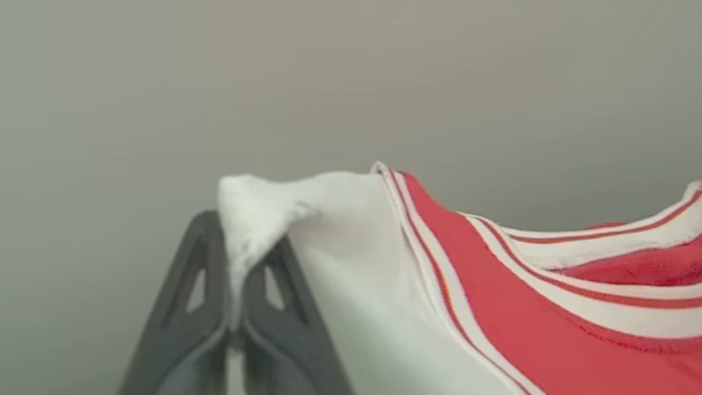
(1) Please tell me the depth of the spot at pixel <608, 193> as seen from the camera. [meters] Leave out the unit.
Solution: 0.641
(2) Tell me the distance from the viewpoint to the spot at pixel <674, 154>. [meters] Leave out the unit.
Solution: 0.649
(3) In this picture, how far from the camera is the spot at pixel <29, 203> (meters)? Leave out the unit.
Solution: 0.408
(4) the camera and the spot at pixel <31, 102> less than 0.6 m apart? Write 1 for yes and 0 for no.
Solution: 1
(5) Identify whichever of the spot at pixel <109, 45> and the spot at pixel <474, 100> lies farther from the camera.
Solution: spot at pixel <474, 100>
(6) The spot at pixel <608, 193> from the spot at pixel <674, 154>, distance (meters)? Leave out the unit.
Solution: 0.070
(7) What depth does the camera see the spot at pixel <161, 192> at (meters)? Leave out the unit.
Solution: 0.447
